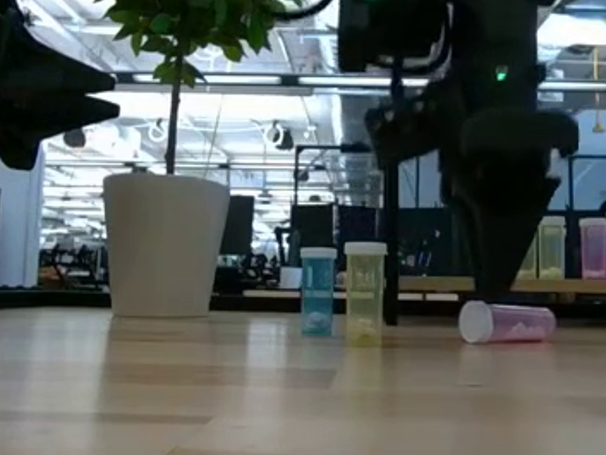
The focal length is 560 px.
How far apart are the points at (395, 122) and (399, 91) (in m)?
0.02
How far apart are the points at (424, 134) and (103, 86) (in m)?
0.25
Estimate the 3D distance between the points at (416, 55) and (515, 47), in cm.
6.4
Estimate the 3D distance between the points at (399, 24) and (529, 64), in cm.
8.5
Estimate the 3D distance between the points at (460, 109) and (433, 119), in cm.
1.8
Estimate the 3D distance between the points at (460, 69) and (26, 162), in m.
0.37
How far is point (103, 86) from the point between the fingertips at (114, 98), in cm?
2.1
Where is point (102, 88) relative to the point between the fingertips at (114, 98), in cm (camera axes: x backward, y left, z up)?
2.2, -0.1, 0.3
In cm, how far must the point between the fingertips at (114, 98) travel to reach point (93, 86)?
2.6
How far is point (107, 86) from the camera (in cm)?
42.5
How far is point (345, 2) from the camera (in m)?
0.35
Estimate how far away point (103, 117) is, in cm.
45.3
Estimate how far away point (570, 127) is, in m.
0.28
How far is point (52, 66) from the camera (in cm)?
40.8
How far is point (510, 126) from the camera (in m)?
0.28
